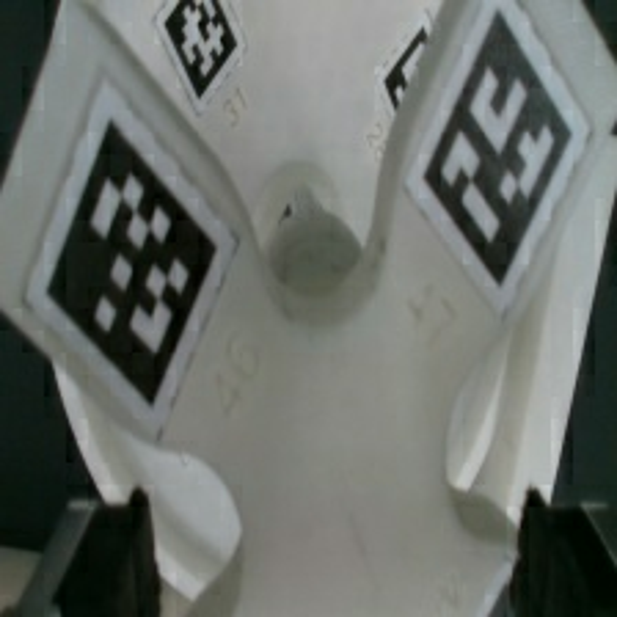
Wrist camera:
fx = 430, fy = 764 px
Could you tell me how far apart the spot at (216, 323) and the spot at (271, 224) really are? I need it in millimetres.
104 millimetres
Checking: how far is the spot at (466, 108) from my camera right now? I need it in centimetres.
7.3 centimetres
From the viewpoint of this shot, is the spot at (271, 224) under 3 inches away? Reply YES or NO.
NO
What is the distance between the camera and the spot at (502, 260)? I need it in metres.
0.078 metres
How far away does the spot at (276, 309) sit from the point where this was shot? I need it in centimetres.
7.5 centimetres
